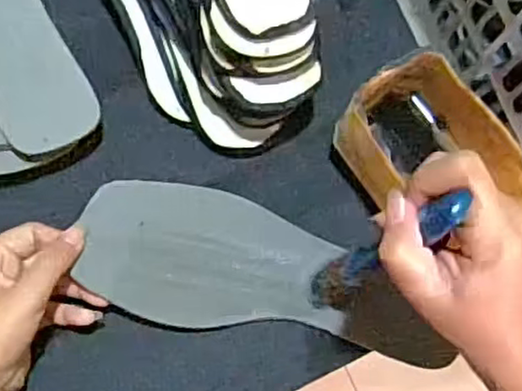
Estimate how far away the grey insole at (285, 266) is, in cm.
40.8
